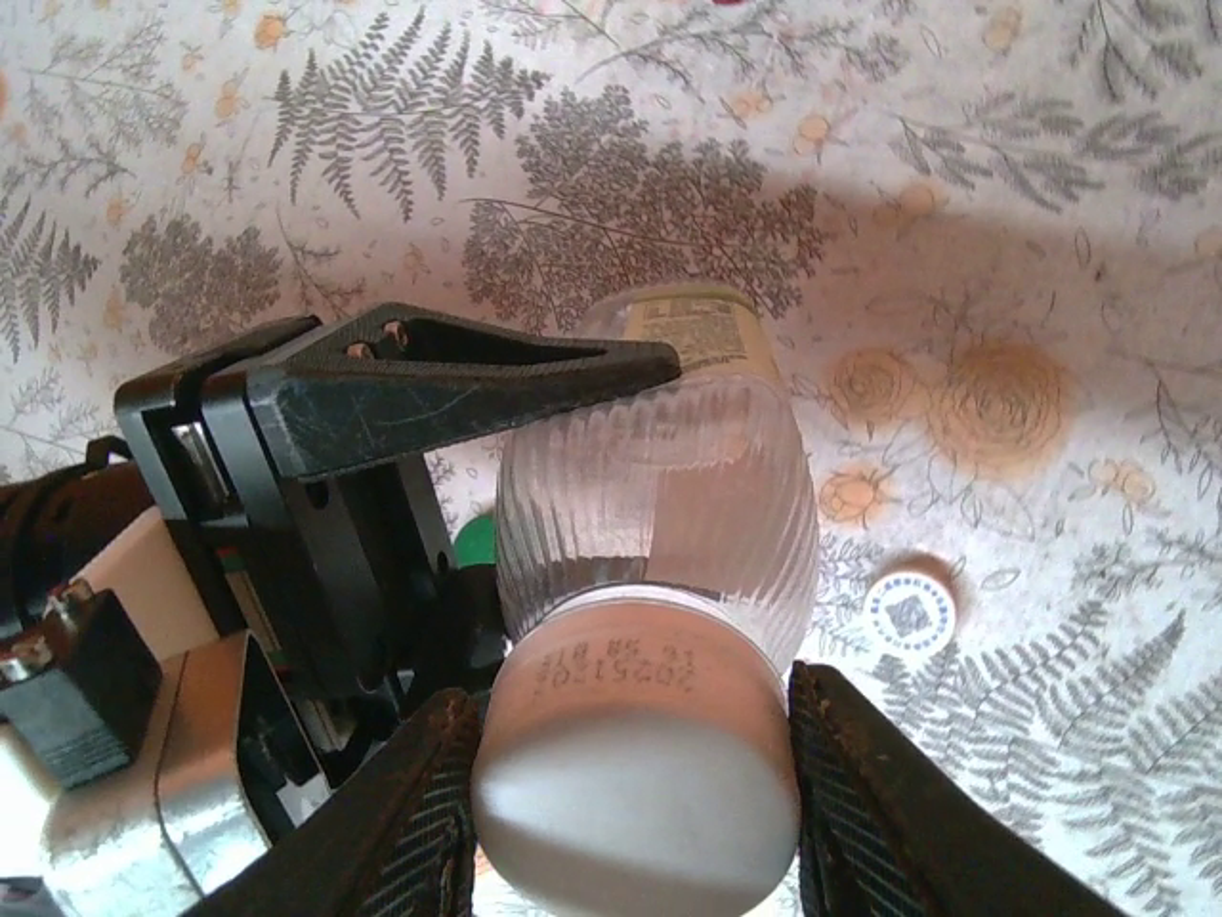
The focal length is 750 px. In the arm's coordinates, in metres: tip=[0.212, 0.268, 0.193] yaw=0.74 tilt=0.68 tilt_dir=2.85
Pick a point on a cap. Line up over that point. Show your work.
Cap: at (634, 765)
Going straight down, the gripper lands at: (629, 714)
Offset right in the image ≈ 0.005 m
Offset up in the image ≈ -0.003 m
Image right, in the arm's axes = (cos(yaw), sin(yaw)) = (cos(0.74), sin(0.74)) = (0.738, 0.674)
Image up, in the arm's axes = (-sin(yaw), cos(yaw)) = (-0.674, 0.738)
Move = offset right × image right + offset up × image up = 0.005 × (0.738, 0.674) + (-0.003) × (-0.674, 0.738) = (0.006, 0.001) m
New position = tip + move = (0.212, 0.268) + (0.006, 0.001) = (0.218, 0.269) m
Distance to move = √(0.006² + 0.001²) = 0.006 m
Lined up already (within 0.02 m)? 0.006 < 0.02, so yes
